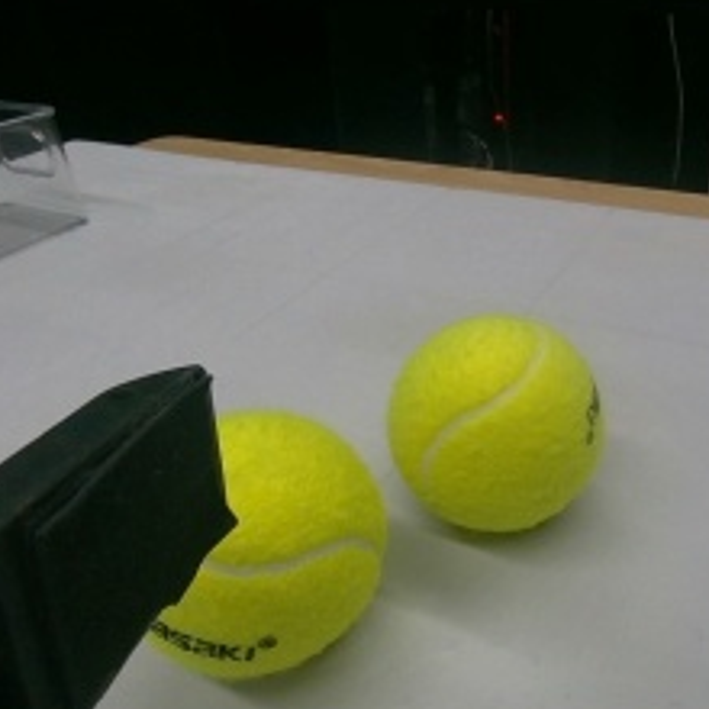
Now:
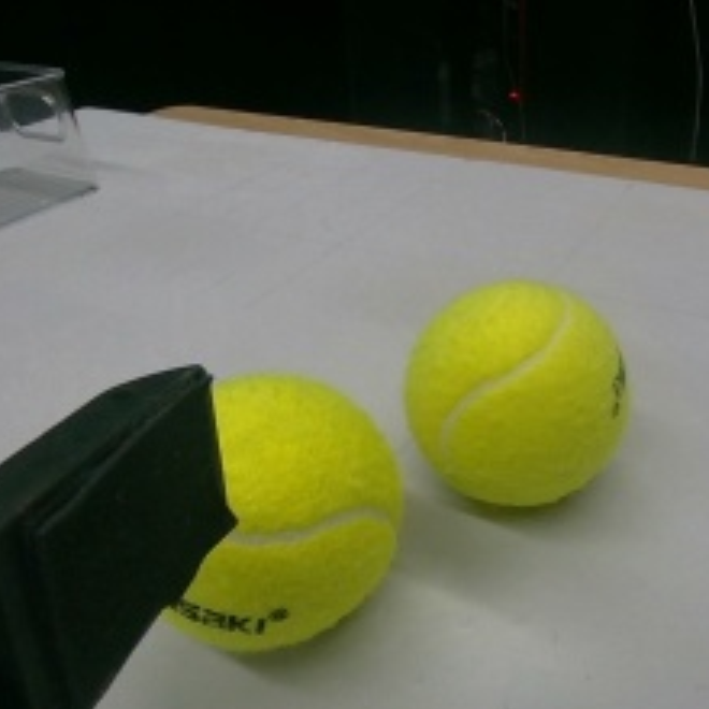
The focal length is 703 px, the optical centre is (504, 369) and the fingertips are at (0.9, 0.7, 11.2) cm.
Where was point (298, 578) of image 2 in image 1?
[285, 607]
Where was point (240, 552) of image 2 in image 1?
[229, 583]
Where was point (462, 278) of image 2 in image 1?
[445, 308]
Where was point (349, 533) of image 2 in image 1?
[335, 562]
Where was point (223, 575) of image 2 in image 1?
[214, 605]
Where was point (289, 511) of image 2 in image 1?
[276, 543]
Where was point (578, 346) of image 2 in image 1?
[552, 378]
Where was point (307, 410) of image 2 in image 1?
[293, 445]
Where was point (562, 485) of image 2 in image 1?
[540, 511]
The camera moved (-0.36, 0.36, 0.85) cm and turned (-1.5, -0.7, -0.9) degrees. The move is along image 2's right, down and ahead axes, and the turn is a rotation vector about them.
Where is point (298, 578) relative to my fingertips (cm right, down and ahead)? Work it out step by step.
Match in image 1: (285, 607)
Lens distortion: small
Corrected for the turn = (285, 607) rotated by (1.5, 0.7, 0.9) degrees = (293, 582)
Parallax in x = 293 - 298 = -5 px, too small to triangulate
Depth by eye: about 14.8 cm
Right of the camera = (x - centre x) * depth / focal length = (298 - 504) * 14.8 / 703 = -4.3 cm
Down from the camera = (y - centre y) * depth / focal length = (578 - 369) * 14.8 / 703 = 4.4 cm
From the fingertips = (right, down, depth) - fingertips = (-4.3, 4.4, 14.8) - (0.9, 0.7, 11.2) = (-5.2, 3.7, 3.6) cm
Between the fingers? no
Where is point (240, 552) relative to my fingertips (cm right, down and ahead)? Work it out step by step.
Match in image 1: (229, 583)
Lens distortion: small
Corrected for the turn = (229, 583) rotated by (1.5, 0.7, 0.9) degrees = (238, 558)
Parallax in y = 558 - 552 = 6 px, too small to triangulate
Depth by eye: about 14.2 cm
Right of the camera = (x - centre x) * depth / focal length = (240 - 504) * 14.2 / 703 = -5.3 cm
Down from the camera = (y - centre y) * depth / focal length = (552 - 369) * 14.2 / 703 = 3.7 cm
From the fingertips = (right, down, depth) - fingertips = (-5.3, 3.7, 14.2) - (0.9, 0.7, 11.2) = (-6.2, 3.0, 3.0) cm
Between the fingers? no
